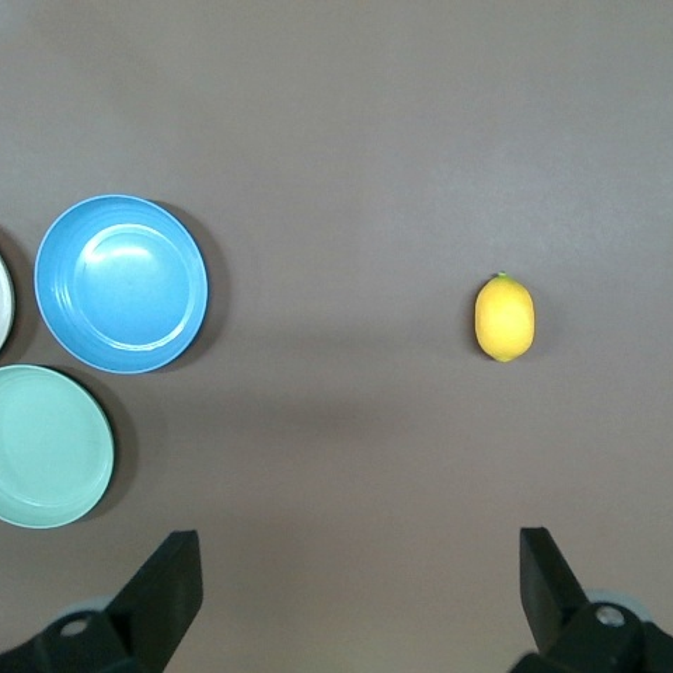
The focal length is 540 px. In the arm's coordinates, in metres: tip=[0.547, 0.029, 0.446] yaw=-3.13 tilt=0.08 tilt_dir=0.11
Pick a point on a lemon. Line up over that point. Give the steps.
Lemon: at (504, 307)
Spot straight below the gripper: (417, 342)
Gap right in the image ~ 0.089 m
Gap up in the image ~ 0.042 m
Image right, in the arm's axes = (cos(yaw), sin(yaw)) = (cos(-3.13), sin(-3.13)) = (-1.000, -0.012)
Image up, in the arm's axes = (-sin(yaw), cos(yaw)) = (0.012, -1.000)
Move = gap right * image right + gap up * image up = 0.089 * (-1.000, -0.012) + 0.042 * (0.012, -1.000) = (-0.088, -0.043) m
Goal = tip + move = (0.547, 0.029) + (-0.088, -0.043) = (0.459, -0.014) m
Distance to move = sqrt((-0.088)**2 + (-0.043)**2) = 0.098 m
Lined up before moving (within 0.02 m)? 0.098 >= 0.02, so no
